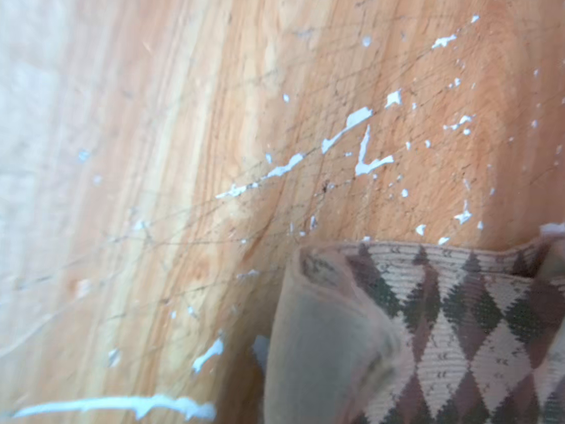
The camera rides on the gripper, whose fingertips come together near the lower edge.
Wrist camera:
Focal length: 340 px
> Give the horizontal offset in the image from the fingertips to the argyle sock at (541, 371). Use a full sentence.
Compared with the fingertips, the argyle sock at (541, 371) sits off to the side by 106 mm right.
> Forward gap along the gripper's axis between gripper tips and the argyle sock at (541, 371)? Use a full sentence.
In the pointing direction, the distance still to close between the jaws and the argyle sock at (541, 371) is 39 mm.
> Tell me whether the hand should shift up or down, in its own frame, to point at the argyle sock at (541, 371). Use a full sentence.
To aim directly at the argyle sock at (541, 371), the end effector must shift, in its own frame, down.
